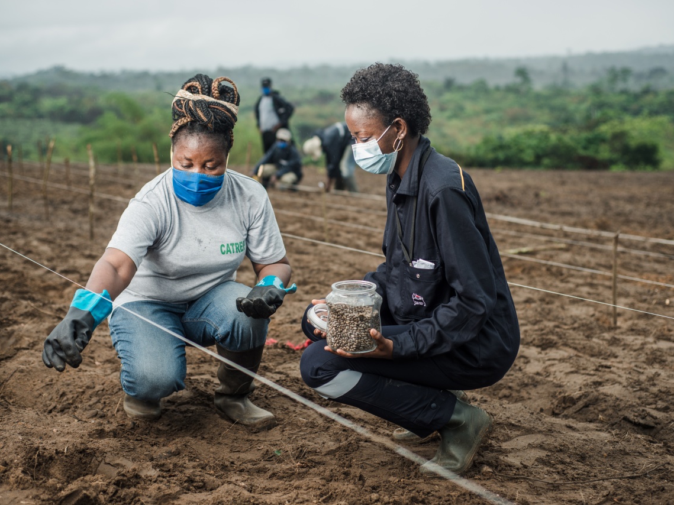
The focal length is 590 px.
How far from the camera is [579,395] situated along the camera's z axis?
3.01 m

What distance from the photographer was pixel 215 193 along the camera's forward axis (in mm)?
2434

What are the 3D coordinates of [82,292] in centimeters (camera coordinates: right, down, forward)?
(-86, 14, 201)

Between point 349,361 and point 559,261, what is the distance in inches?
170

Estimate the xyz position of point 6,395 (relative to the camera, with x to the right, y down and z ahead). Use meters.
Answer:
(-1.54, 0.67, 2.77)

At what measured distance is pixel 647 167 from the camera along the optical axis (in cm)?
1506

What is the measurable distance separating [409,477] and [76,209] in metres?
7.03

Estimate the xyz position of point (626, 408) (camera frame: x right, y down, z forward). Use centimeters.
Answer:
(140, 75, 286)

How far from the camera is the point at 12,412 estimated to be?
2.54m

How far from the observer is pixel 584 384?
10.4 feet

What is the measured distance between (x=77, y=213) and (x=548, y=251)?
5.78 m

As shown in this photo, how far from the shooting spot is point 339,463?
7.38 ft

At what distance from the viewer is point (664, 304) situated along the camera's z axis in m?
4.49

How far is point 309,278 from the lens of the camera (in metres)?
5.06

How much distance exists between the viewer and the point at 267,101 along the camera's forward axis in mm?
9438

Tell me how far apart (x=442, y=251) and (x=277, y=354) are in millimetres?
1787

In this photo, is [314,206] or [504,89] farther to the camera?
[504,89]

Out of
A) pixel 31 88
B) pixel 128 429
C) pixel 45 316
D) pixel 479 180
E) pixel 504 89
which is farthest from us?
pixel 504 89

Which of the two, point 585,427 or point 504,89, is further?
point 504,89

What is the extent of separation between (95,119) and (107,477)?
92.1 feet

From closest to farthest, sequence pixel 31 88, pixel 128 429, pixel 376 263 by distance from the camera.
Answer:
pixel 128 429 < pixel 376 263 < pixel 31 88

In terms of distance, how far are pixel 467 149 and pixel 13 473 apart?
53.5 feet

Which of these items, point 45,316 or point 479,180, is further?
point 479,180
